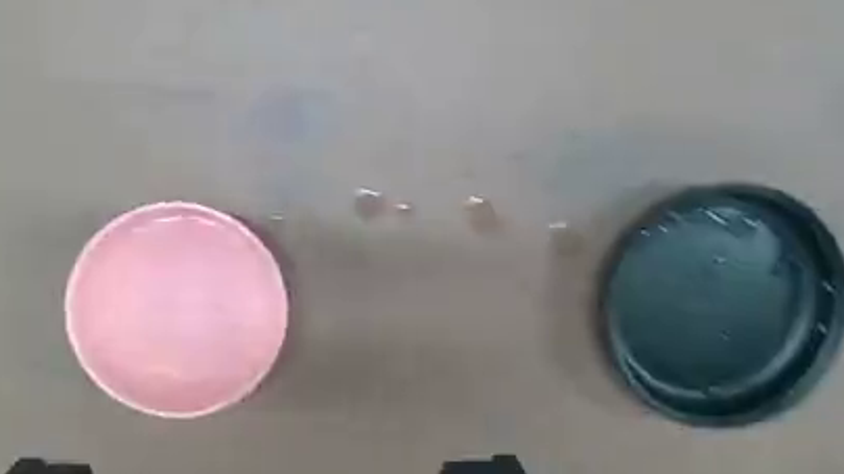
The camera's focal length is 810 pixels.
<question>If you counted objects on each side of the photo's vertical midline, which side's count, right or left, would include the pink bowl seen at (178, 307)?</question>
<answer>Left.</answer>
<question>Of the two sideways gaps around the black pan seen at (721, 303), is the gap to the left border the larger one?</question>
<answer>Yes.</answer>
